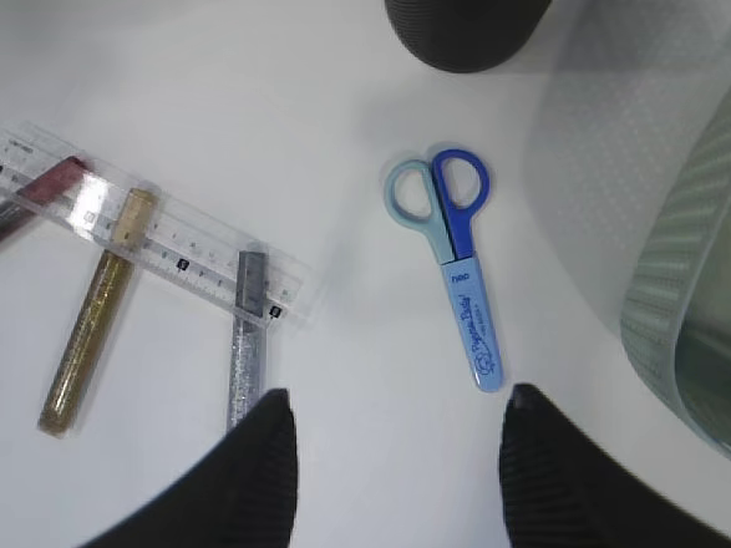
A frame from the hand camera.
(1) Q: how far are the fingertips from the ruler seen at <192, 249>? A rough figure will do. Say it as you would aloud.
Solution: two hundred thirteen millimetres
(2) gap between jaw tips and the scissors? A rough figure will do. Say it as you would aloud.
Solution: one hundred ninety-one millimetres
